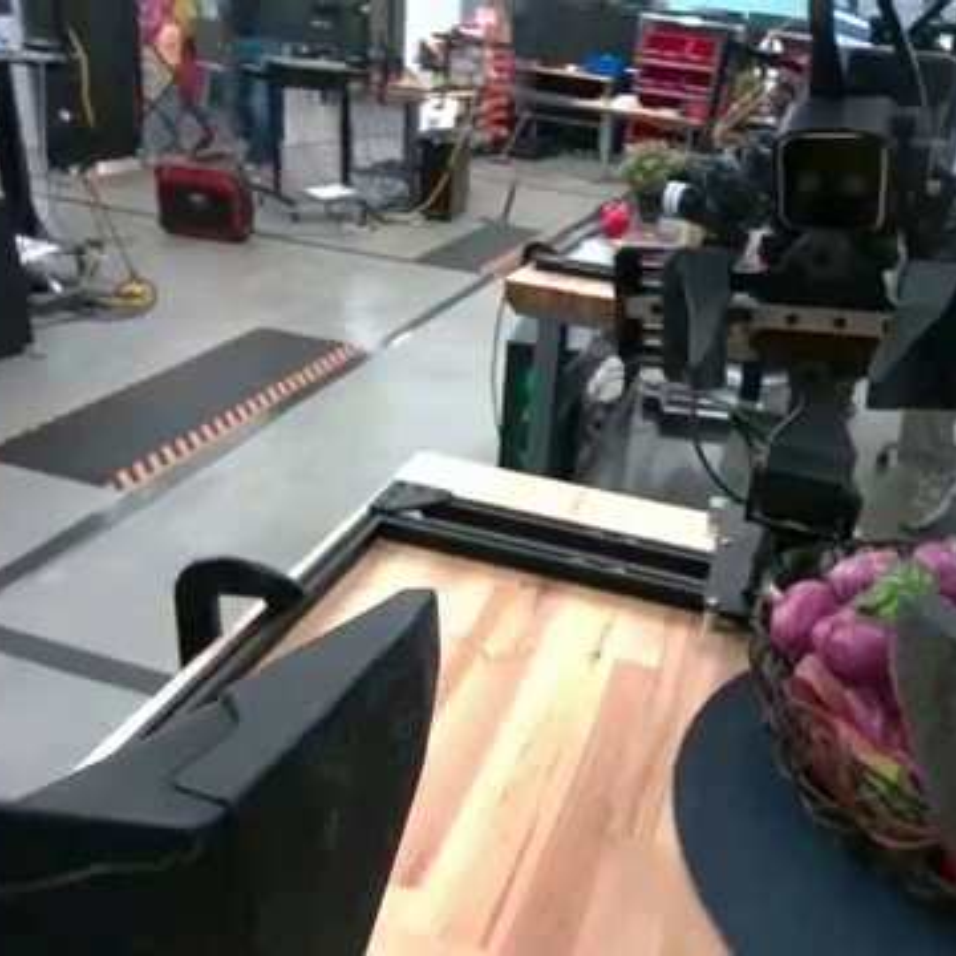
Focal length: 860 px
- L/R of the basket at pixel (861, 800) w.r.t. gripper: right
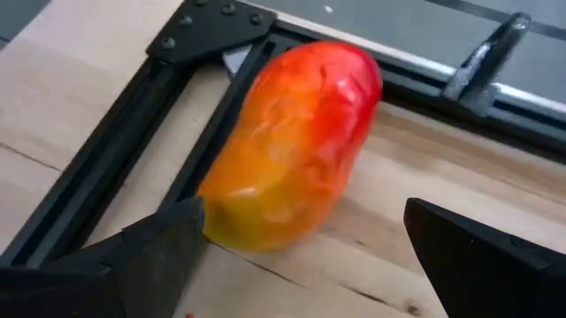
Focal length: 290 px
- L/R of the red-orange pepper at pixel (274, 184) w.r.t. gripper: left
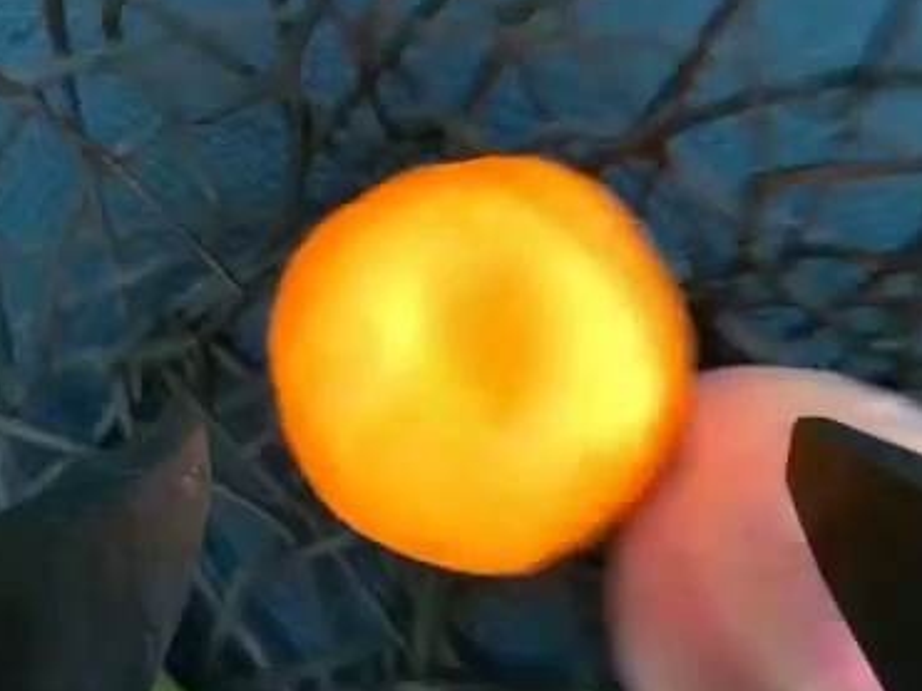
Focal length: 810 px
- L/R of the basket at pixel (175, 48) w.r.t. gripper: left
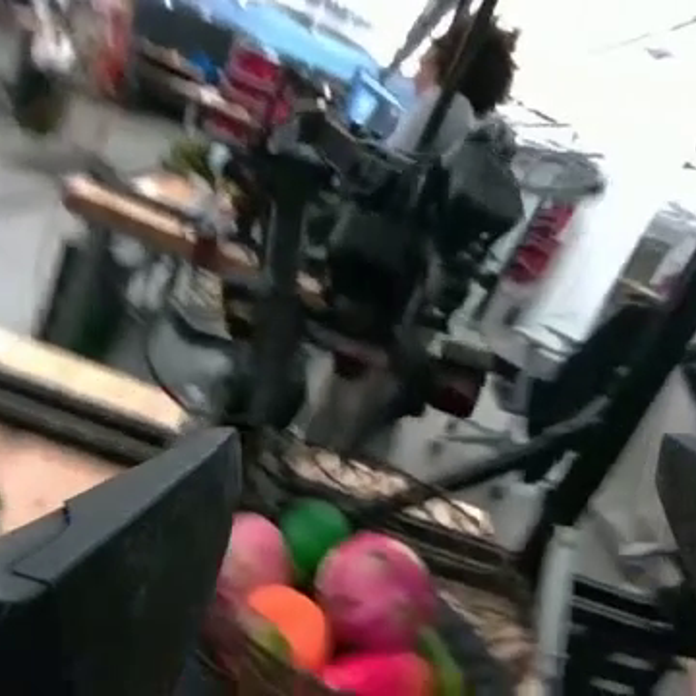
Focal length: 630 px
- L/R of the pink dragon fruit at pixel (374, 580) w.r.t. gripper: left
